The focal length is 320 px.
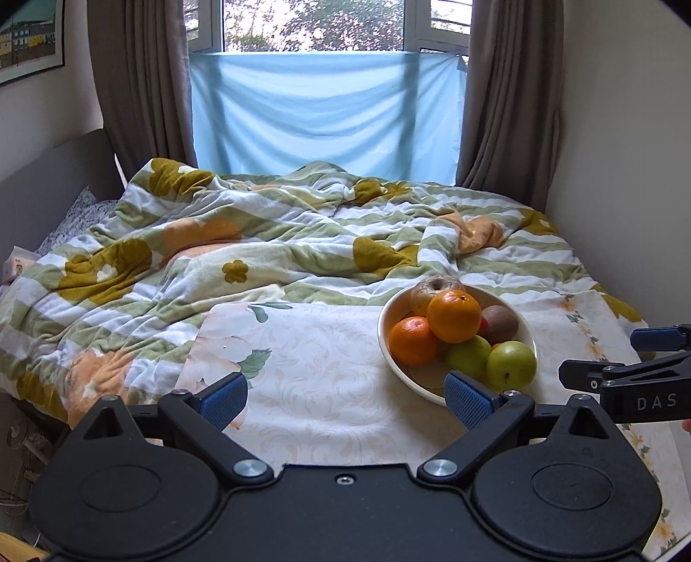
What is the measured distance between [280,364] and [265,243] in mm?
516

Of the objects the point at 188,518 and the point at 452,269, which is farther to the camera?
the point at 452,269

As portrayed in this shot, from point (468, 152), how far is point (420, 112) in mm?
295

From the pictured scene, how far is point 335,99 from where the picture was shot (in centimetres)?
127.2

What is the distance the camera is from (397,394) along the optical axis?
332 mm

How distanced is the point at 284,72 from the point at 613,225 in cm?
149.4

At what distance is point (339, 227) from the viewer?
879 millimetres

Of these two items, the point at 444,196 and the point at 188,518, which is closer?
the point at 188,518

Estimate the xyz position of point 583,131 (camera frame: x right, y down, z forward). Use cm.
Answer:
(94.4, -67.6, 88.2)

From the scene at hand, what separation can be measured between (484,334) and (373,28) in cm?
146.5

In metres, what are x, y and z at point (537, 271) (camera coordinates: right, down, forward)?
(0.561, -0.090, 0.820)

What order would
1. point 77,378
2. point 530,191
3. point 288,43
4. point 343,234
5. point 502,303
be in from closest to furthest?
point 502,303 < point 77,378 < point 343,234 < point 288,43 < point 530,191

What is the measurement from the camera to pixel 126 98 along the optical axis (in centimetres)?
99.8

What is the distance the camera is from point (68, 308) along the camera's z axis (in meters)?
0.621

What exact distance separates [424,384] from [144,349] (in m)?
0.585

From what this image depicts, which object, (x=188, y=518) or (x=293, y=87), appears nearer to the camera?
(x=188, y=518)

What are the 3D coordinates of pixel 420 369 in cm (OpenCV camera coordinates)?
(8.4, 7.5, 34.9)

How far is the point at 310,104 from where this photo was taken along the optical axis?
50.68 inches

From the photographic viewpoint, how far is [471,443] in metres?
0.070

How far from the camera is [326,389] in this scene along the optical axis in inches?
13.29

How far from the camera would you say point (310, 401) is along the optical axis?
1.066ft

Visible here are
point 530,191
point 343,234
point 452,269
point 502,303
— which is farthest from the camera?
point 530,191

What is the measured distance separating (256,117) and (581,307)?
1.499 metres
